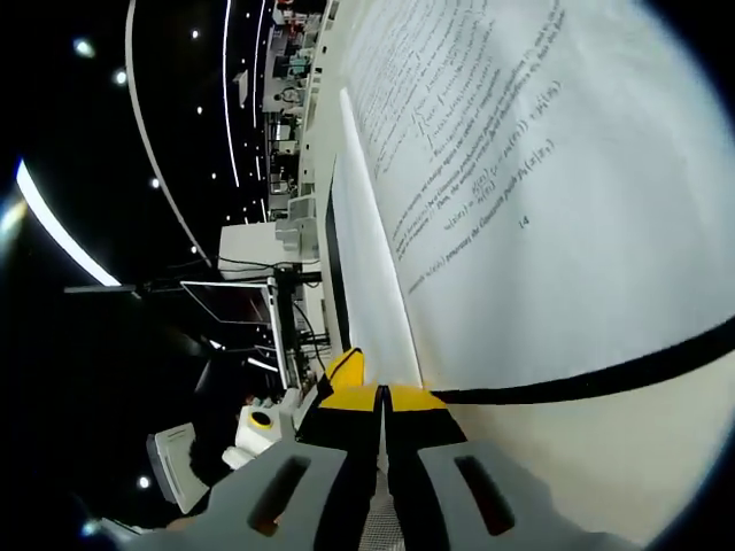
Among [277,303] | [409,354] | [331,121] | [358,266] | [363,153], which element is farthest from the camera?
[277,303]

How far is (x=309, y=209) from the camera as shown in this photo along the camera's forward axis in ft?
10.110

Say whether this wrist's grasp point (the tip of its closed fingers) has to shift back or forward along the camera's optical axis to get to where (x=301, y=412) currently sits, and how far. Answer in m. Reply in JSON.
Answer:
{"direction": "forward", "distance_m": 0.122}

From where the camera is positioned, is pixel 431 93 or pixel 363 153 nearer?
pixel 431 93

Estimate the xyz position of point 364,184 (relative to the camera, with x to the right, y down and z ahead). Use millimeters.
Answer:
(-9, -66, 156)

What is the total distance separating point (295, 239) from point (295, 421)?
3.783 meters

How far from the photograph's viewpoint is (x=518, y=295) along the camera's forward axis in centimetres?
5.1

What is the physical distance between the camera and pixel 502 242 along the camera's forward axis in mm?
53

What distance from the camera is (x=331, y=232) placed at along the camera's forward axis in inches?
15.58

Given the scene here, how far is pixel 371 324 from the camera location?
0.608 feet

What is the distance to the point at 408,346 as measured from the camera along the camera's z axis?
119 millimetres

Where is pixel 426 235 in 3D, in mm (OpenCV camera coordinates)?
(19, -17, 89)

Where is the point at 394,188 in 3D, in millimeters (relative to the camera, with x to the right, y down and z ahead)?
(8, -45, 112)

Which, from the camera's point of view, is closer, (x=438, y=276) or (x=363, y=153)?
(x=438, y=276)

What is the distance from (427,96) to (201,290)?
645mm

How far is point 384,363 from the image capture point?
16.3cm

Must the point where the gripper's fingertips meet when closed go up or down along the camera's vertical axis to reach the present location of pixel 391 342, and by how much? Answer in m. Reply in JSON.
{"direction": "up", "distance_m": 0.024}

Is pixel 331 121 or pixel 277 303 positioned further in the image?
pixel 277 303

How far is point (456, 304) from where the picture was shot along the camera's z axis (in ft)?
0.252

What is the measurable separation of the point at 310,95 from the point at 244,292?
7.829ft

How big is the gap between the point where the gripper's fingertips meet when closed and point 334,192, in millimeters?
295

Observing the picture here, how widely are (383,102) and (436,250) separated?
0.318 ft

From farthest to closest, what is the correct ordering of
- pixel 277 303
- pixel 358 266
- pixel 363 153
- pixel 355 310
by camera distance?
pixel 277 303
pixel 355 310
pixel 358 266
pixel 363 153

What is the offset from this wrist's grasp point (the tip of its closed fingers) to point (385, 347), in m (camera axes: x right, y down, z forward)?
(0.001, -0.018, 0.030)

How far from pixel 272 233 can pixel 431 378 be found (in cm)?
460.2

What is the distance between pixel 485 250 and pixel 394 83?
0.103m

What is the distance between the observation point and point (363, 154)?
0.504 ft
